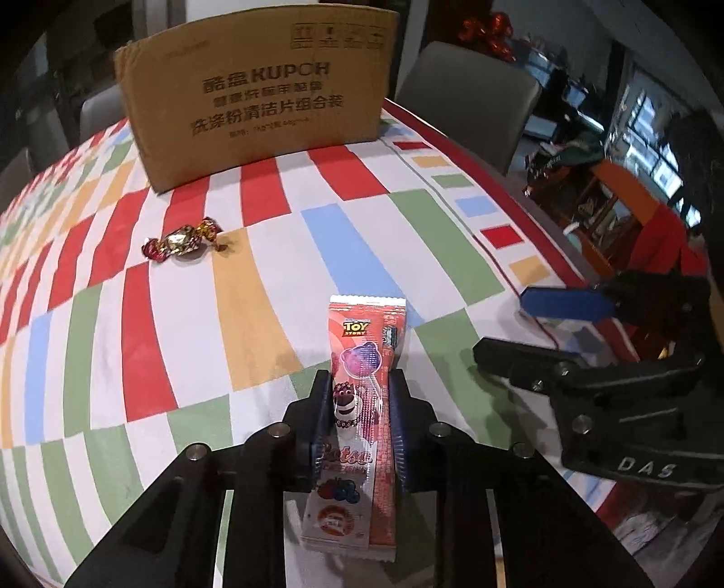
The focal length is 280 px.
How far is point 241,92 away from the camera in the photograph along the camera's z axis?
0.16m

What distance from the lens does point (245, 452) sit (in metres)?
0.07

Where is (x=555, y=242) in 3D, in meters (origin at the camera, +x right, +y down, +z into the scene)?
(0.186, -0.062, 0.210)

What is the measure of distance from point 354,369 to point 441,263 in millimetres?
98

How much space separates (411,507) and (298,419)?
0.07 m

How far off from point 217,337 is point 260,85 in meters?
0.19

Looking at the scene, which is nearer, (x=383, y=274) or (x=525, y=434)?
(x=525, y=434)

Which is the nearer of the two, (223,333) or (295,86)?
(223,333)

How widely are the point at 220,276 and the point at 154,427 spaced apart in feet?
0.32

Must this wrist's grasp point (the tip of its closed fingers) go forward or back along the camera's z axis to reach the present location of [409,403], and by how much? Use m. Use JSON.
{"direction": "back", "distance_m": 0.035}

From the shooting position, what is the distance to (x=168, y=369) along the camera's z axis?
4.79 inches

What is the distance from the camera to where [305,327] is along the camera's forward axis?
144 millimetres

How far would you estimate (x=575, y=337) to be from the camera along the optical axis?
155 mm

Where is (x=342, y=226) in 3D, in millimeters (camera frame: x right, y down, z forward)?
(-11, -56, 185)

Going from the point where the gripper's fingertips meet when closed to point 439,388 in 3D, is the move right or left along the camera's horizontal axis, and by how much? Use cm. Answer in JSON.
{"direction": "right", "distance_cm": 4.1}

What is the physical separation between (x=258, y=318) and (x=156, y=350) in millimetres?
65

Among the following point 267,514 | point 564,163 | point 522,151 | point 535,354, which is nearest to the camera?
point 267,514

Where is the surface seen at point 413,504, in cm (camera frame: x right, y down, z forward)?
(2.4, 8.8, 10.0)

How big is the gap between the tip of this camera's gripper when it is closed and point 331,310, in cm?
3.8

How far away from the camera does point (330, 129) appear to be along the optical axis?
226mm

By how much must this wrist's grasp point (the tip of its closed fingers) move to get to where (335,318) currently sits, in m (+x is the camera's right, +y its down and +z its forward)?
(-0.011, -0.030, 0.009)

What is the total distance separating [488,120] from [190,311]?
27.72 inches

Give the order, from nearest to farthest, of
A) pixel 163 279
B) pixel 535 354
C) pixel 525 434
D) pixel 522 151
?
pixel 535 354, pixel 525 434, pixel 163 279, pixel 522 151

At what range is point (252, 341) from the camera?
136mm

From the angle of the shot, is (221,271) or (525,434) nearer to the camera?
(525,434)

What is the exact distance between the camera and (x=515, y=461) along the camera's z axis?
0.06 metres

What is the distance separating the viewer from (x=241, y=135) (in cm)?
19.0
